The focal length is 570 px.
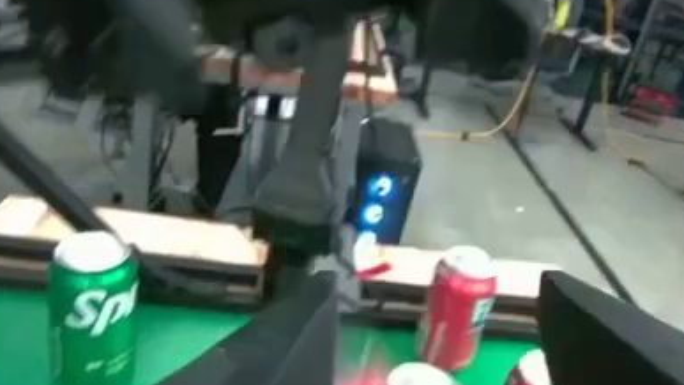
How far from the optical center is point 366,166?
7.173ft

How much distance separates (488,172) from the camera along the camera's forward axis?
11.453 feet

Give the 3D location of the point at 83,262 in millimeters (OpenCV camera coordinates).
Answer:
(-197, 54, 460)

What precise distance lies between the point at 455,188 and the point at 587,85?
216.8 cm

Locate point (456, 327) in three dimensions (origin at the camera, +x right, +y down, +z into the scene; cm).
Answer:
(11.5, 13.5, 56.4)

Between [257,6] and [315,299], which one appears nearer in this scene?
[315,299]

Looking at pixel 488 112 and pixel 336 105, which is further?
pixel 488 112

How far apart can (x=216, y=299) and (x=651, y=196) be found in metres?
3.67

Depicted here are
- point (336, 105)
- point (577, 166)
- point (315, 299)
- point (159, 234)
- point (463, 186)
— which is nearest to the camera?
point (315, 299)

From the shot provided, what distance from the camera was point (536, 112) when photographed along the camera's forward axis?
189.84 inches

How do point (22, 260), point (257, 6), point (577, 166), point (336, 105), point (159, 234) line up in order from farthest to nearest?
point (577, 166), point (159, 234), point (22, 260), point (336, 105), point (257, 6)

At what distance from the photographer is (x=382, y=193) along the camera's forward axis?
2201mm

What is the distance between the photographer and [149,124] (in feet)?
5.30

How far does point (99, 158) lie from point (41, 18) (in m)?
1.94

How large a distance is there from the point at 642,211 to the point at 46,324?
137.40 inches

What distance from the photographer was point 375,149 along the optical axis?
7.427 feet

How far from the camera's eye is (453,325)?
22.24 inches

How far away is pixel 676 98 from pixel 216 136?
4291mm

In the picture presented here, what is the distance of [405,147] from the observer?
2345 mm

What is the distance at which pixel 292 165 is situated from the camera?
0.57m

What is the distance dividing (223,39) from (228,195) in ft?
5.70

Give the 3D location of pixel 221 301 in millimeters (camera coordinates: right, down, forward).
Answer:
(-125, 114, 617)

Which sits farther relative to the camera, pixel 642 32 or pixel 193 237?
pixel 642 32
